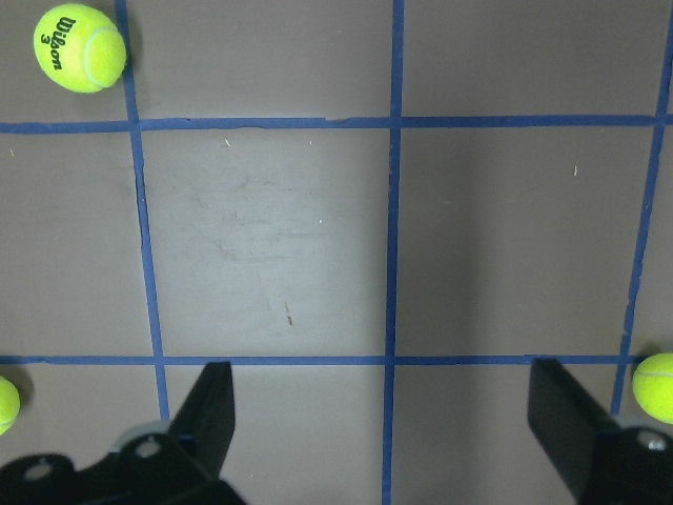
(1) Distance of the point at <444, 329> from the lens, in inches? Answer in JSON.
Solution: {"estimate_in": 19.7}
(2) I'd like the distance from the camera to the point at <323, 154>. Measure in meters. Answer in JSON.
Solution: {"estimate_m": 0.456}
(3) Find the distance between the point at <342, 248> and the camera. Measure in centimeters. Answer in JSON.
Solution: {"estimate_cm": 47.9}
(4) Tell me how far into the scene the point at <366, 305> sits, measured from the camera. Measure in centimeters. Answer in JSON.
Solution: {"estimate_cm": 49.4}
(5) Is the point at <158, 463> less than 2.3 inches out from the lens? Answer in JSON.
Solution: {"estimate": false}
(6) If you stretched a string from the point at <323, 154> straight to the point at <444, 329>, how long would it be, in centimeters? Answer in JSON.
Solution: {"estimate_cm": 21.3}
